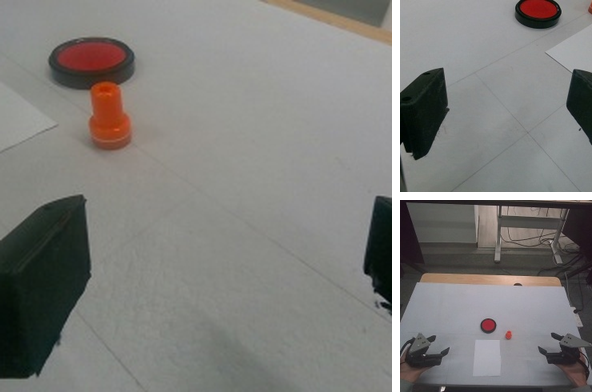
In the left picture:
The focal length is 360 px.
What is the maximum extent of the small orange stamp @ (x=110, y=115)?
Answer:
approx. 1.6 inches
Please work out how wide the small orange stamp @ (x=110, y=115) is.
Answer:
approx. 0.9 inches
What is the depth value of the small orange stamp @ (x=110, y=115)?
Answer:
approx. 8.4 inches
